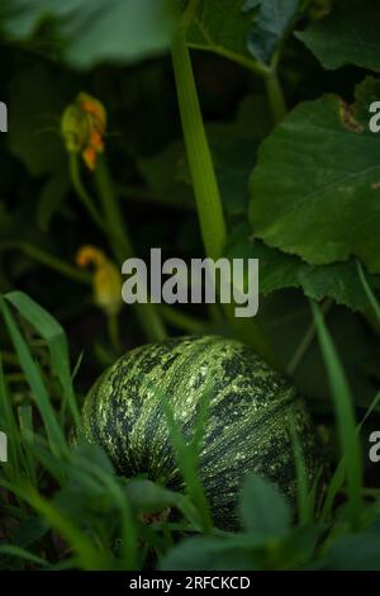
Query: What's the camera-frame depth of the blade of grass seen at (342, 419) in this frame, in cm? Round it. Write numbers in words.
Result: one hundred twenty-five centimetres
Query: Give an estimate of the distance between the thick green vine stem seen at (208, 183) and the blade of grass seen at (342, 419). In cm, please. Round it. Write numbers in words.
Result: forty-two centimetres
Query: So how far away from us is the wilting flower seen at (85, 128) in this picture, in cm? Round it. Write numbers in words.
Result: one hundred seventy-eight centimetres
